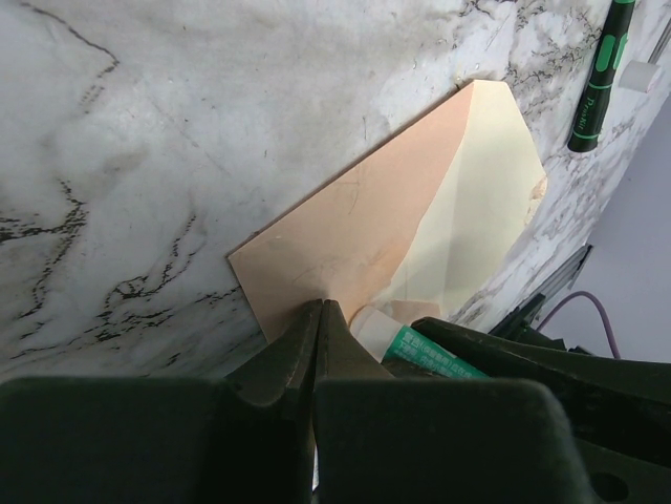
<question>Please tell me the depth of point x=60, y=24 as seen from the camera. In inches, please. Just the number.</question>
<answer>2.4</answer>
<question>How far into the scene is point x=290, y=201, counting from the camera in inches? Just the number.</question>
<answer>4.5</answer>
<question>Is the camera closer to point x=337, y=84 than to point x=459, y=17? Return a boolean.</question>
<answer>true</answer>
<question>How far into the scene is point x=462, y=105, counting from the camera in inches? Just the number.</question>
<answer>6.1</answer>
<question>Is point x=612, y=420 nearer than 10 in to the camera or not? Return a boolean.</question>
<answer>true</answer>
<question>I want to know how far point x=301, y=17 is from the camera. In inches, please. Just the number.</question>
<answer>3.5</answer>
